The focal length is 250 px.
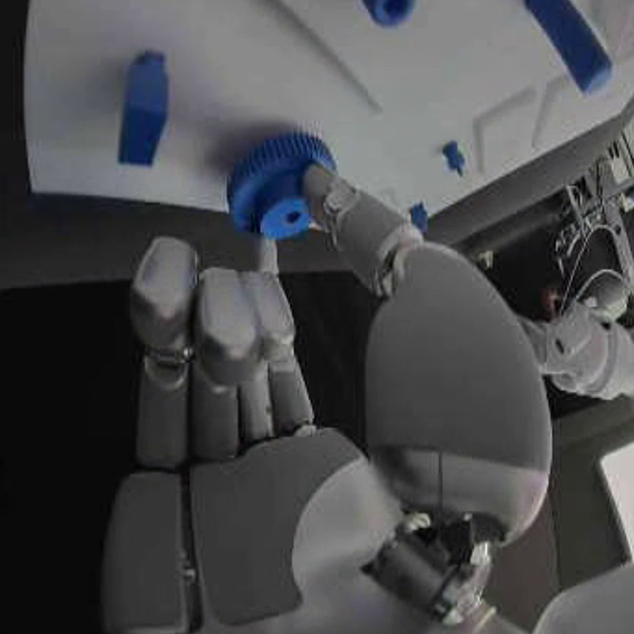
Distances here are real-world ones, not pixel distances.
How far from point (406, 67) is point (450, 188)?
7.95 inches

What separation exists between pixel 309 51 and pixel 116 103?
7.4 centimetres

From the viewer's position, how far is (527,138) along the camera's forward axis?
157 mm

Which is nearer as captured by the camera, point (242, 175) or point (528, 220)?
point (242, 175)

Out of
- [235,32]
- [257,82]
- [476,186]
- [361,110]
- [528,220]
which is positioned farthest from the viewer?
[528,220]

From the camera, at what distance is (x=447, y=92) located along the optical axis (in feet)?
0.337

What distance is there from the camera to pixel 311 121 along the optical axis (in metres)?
0.108

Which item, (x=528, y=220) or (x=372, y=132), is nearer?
(x=372, y=132)

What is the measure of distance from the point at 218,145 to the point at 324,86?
5.5cm

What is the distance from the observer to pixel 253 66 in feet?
0.232

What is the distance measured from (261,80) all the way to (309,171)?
0.137 ft

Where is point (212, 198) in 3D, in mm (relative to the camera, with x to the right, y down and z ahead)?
(-65, -58, 140)

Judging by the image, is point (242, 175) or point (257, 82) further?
point (242, 175)

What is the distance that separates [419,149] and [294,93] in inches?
4.32

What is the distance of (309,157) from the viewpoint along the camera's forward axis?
0.114 m

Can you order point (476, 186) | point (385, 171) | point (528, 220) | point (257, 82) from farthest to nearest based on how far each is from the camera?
point (528, 220) → point (476, 186) → point (385, 171) → point (257, 82)

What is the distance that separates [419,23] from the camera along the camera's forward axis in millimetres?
62

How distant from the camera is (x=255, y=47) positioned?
0.211 ft

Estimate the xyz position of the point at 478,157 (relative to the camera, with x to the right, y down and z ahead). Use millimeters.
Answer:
(152, -116, 184)

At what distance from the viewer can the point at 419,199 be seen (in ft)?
0.824

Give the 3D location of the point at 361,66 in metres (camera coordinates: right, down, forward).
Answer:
(0.017, -0.075, 0.073)

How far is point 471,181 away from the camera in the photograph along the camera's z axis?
0.780ft

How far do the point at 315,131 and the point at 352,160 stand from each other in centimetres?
4.2
